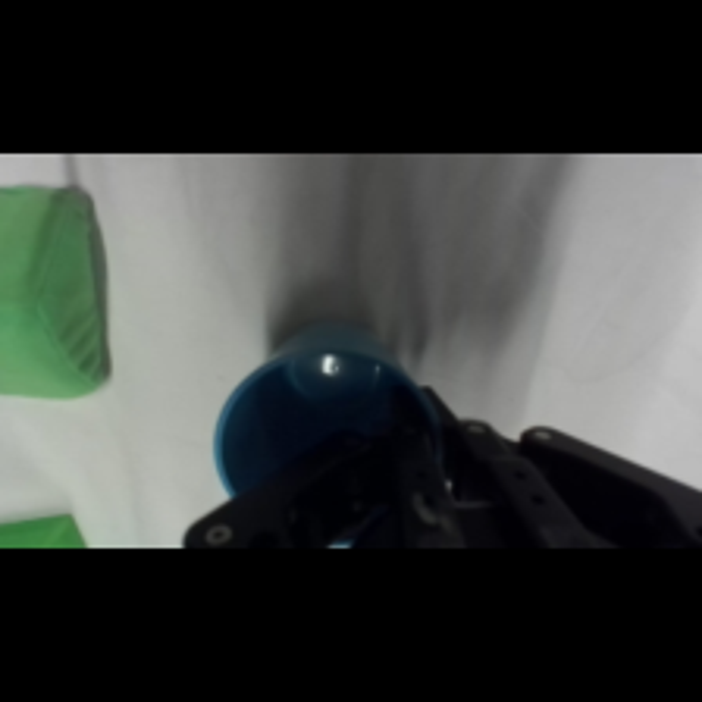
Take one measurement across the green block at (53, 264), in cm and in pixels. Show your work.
Actual size ≈ 9.1 cm
Edges: (53, 192), (53, 396)
Apparent size = 396 - 192 = 204 px
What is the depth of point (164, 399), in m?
0.21
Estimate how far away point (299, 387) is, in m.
0.20
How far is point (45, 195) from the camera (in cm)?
16.4
